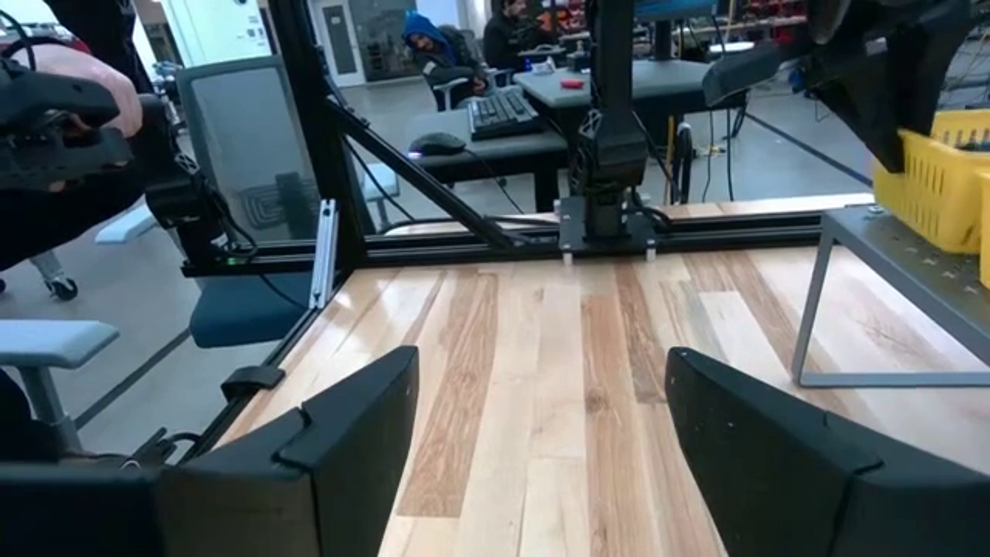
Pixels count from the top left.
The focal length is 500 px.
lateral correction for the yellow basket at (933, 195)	right: 234 mm
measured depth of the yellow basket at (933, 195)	279 mm
